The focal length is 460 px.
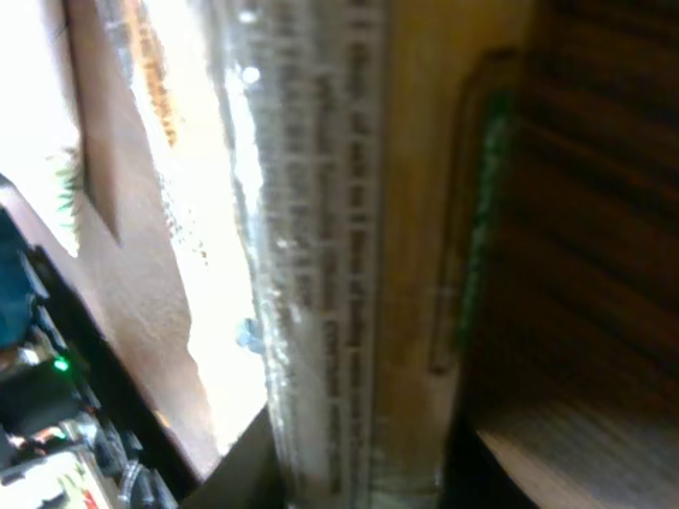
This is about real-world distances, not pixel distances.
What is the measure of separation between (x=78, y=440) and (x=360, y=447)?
48.2 centimetres

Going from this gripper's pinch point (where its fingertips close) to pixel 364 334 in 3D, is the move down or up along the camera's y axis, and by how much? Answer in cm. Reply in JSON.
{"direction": "up", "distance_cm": 2.5}

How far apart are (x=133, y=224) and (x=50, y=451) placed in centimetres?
33.1

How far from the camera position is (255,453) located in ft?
0.226

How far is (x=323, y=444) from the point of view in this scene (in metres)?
0.063

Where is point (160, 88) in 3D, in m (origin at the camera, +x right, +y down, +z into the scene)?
(-0.051, -0.047, 0.132)

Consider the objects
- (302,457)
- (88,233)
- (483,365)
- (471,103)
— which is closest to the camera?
(471,103)

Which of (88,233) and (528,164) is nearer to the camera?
(528,164)

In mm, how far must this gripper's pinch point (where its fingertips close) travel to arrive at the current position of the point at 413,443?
33

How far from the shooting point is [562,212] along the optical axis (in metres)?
0.064

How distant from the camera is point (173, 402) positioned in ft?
1.006

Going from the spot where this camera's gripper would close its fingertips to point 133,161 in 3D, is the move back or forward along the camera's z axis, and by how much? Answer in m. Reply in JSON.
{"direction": "forward", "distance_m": 0.103}

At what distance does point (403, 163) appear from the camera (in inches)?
1.76

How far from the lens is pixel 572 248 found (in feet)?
0.213

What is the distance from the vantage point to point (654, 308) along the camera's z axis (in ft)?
0.195

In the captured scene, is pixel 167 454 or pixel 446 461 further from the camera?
pixel 167 454

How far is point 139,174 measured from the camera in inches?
7.78

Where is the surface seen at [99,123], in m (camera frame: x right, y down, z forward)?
(-0.110, -0.060, 0.215)

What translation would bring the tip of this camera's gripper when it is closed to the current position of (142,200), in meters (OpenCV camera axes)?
(-0.091, -0.058, 0.111)

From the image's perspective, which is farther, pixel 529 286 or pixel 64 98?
pixel 64 98

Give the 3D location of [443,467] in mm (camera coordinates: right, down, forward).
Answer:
(16, 32, 68)

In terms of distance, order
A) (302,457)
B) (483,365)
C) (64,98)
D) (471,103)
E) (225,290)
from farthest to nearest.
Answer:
(64,98)
(225,290)
(483,365)
(302,457)
(471,103)

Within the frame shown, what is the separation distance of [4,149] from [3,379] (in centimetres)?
25.0

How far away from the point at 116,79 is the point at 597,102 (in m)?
0.175

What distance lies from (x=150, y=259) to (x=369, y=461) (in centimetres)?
19.3

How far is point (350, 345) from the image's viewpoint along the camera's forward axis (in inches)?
2.15
